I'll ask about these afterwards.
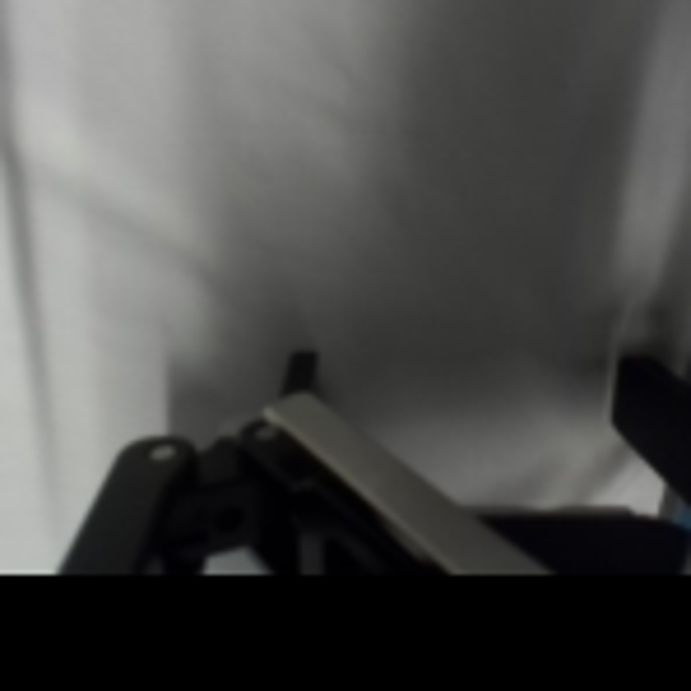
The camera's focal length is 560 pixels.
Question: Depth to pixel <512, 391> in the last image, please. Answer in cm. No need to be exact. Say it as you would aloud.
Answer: fifteen centimetres

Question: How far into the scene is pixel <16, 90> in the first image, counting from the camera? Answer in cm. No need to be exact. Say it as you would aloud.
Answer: twelve centimetres

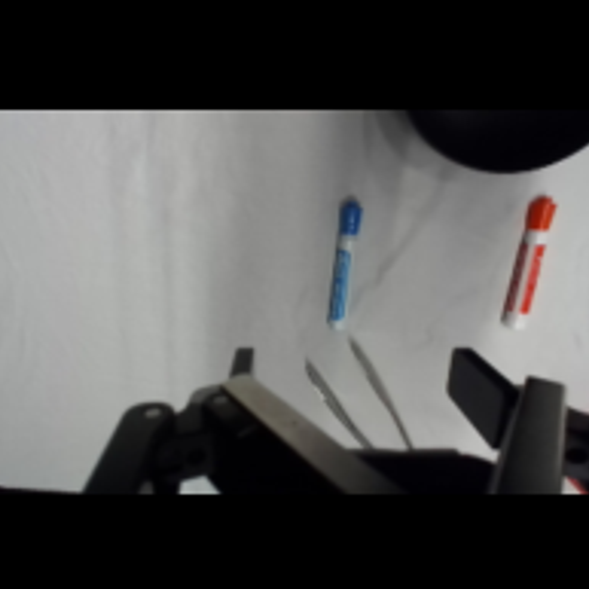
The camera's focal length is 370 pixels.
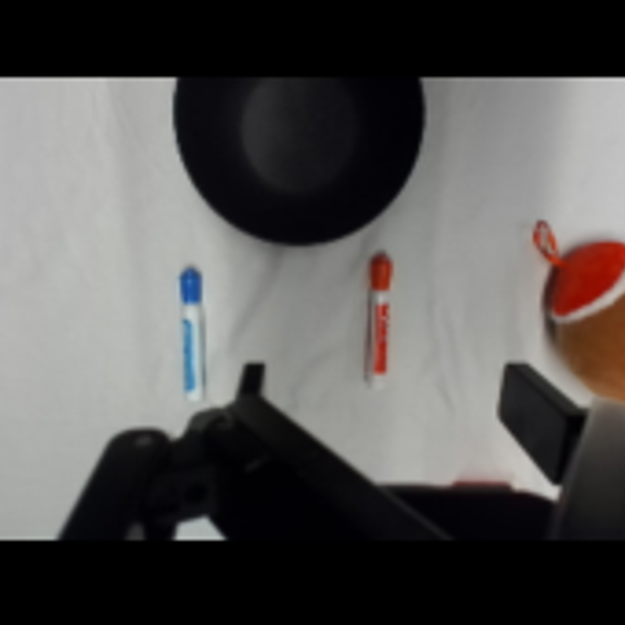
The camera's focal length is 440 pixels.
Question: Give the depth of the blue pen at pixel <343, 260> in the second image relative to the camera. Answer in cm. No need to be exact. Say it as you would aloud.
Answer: thirty-five centimetres

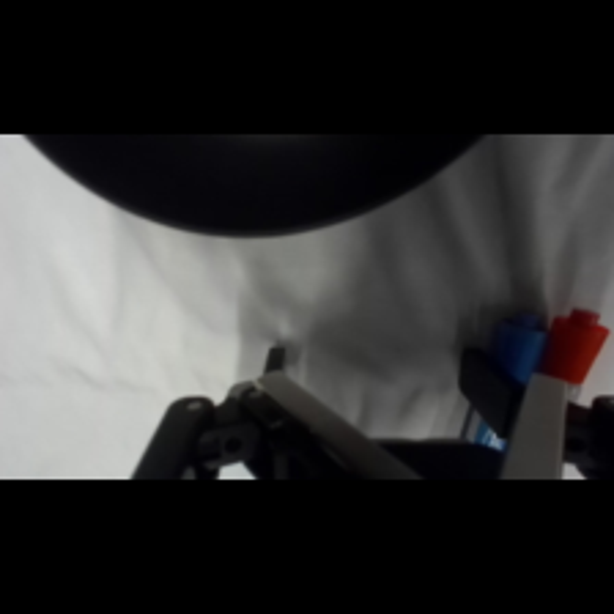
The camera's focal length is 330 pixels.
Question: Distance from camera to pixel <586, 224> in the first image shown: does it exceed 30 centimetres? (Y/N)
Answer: N

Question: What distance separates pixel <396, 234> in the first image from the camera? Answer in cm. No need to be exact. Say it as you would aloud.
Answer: thirteen centimetres

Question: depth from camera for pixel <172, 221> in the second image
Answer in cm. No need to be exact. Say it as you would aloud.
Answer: thirty-five centimetres

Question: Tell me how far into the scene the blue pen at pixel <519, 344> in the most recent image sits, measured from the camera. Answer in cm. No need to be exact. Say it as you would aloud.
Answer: thirteen centimetres

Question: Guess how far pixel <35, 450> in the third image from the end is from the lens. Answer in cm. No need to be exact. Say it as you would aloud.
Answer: forty-two centimetres

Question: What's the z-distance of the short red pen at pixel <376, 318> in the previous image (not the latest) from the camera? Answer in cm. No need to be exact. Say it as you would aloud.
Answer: thirty-nine centimetres

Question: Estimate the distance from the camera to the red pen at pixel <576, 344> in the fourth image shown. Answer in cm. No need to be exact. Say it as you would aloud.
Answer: fourteen centimetres

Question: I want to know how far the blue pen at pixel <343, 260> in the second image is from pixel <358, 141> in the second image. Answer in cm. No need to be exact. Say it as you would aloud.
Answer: eleven centimetres

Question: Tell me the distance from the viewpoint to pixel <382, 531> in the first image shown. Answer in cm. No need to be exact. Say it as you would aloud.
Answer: eight centimetres

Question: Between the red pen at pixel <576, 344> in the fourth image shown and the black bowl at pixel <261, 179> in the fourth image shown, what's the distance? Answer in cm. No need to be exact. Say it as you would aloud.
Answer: fourteen centimetres

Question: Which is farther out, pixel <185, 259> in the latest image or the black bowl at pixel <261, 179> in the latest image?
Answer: pixel <185, 259> in the latest image

